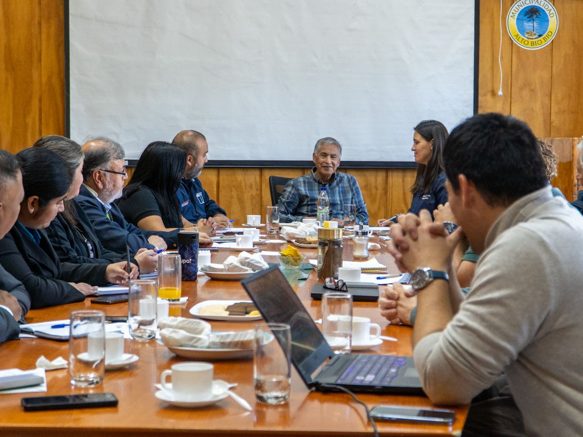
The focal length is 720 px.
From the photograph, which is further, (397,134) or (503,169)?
(397,134)

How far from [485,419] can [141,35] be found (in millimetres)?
4712

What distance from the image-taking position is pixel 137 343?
1.68 m

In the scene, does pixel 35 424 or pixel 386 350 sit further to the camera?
pixel 386 350

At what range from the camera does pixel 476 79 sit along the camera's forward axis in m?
5.83

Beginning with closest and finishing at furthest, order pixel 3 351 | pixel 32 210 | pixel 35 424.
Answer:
pixel 35 424 < pixel 3 351 < pixel 32 210

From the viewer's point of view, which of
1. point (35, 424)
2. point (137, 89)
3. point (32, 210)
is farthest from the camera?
point (137, 89)

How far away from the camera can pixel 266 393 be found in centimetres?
125

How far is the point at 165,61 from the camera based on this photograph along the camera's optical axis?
5744 mm

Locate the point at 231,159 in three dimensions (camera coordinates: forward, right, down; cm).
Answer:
(586, -49, -48)

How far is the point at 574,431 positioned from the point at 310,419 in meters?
0.45

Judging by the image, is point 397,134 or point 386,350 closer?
point 386,350

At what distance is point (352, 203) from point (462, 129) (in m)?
4.23

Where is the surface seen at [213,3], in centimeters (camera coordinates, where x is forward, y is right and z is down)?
(574, -62, -171)

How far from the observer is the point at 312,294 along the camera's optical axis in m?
2.23

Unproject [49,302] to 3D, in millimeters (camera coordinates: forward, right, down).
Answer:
(2193, -729, 254)

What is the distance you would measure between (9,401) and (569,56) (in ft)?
18.5

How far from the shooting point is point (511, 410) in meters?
1.73

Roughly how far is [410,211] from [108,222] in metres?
2.07

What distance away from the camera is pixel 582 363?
1195 mm

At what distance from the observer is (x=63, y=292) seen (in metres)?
2.22

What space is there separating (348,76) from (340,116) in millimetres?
329

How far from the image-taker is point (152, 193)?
4229mm
